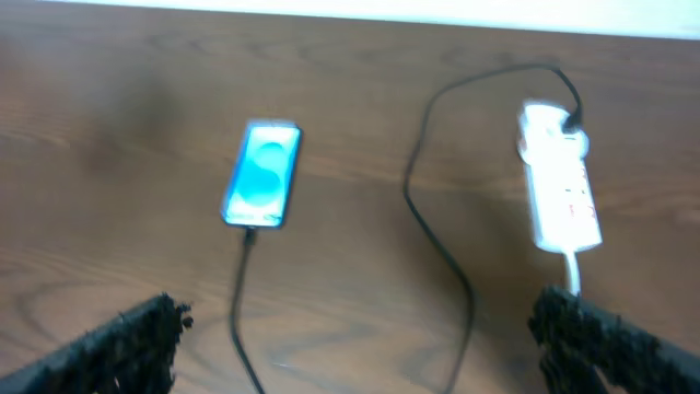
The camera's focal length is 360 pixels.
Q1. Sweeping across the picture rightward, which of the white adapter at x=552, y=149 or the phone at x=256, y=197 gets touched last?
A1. the white adapter

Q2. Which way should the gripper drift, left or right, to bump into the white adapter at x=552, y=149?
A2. right

